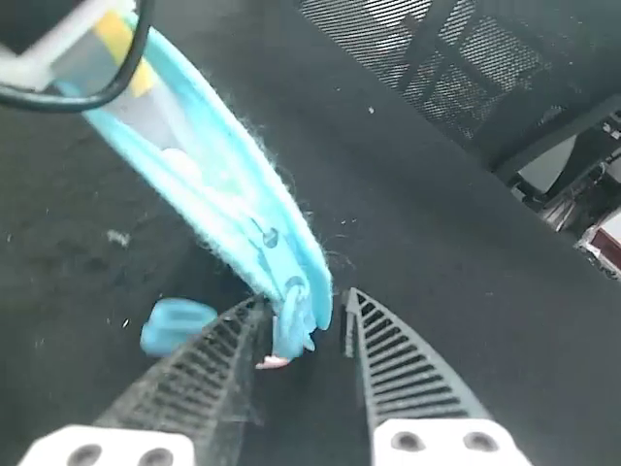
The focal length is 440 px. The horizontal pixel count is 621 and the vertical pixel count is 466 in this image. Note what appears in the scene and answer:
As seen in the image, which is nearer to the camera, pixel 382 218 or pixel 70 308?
pixel 70 308

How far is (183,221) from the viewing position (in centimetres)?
31.8

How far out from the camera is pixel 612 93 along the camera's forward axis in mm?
392

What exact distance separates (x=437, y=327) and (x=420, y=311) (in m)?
0.017

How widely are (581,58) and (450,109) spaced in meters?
0.151

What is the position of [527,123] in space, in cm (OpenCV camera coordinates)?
(23.4, -11.2, 46.4)

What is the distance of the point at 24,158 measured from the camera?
1.015ft

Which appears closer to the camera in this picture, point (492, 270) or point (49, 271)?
point (49, 271)

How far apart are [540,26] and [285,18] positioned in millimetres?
259

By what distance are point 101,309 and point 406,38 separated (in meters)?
0.446

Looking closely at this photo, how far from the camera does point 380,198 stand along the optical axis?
386 millimetres

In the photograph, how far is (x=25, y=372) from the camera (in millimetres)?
243

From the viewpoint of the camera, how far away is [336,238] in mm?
350

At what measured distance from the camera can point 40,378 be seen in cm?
24.4

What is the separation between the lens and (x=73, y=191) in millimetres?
306

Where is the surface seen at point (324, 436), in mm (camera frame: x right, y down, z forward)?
(12, 126, 270)

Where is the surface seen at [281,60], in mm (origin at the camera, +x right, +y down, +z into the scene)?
(-24, -173, 450)

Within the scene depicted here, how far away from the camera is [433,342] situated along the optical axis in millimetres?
325

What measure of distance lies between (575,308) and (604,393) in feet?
0.233

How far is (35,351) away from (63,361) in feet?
0.054

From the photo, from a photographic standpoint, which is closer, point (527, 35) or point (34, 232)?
point (34, 232)
